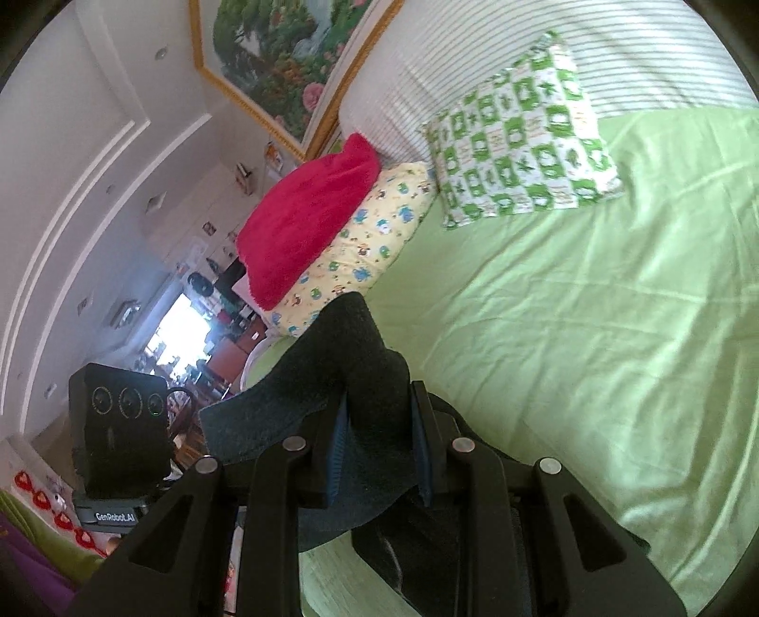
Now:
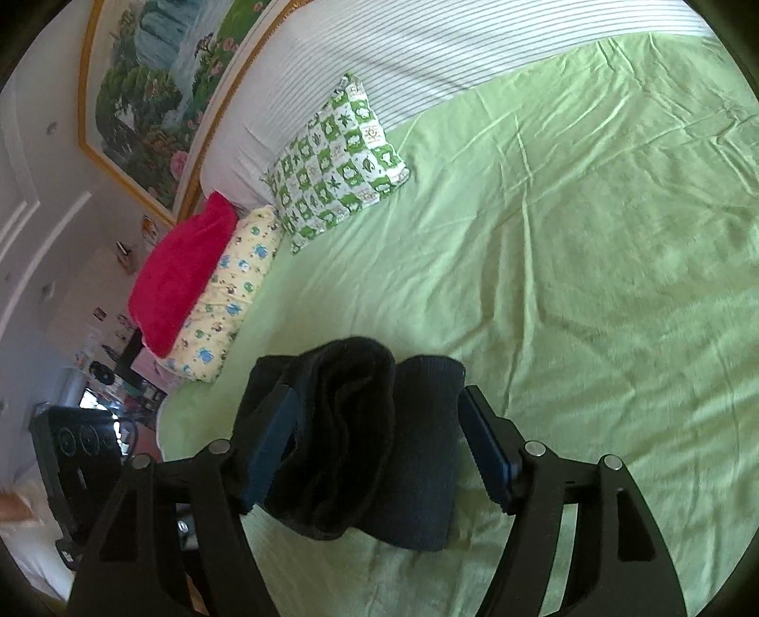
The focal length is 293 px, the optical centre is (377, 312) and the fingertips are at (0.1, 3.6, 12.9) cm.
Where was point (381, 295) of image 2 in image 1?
[583, 367]
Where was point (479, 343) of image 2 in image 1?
[672, 511]
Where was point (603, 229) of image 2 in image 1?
out of view
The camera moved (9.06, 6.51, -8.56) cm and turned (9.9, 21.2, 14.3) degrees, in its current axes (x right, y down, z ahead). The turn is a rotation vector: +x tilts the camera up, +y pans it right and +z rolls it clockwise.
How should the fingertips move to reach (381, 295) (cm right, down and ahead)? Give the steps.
Same point in image 1: (583, 367)
Lens distortion: too large to triangulate
Depth ≈ 31.8 cm
Right of the camera = (x - centre x) × depth / focal length = (381 - 377) × 31.8 / 293 = 0.4 cm
Down from the camera = (y - centre y) × depth / focal length = (295 - 312) × 31.8 / 293 = -1.8 cm
From the fingertips = (right, down, depth) - fingertips = (0.4, -1.8, 31.8) - (0.1, 3.6, 12.9) = (0.3, -5.4, 18.9) cm
Between the fingers? no
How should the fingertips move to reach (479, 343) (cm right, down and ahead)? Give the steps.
Same point in image 1: (672, 511)
Lens distortion: too large to triangulate
Depth ≈ 19.4 cm
Right of the camera ≈ 7.1 cm
Down from the camera ≈ 2.2 cm
From the fingertips = (right, down, depth) - fingertips = (7.1, 2.2, 19.4) - (0.1, 3.6, 12.9) = (7.0, -1.4, 6.5) cm
Between the fingers? no
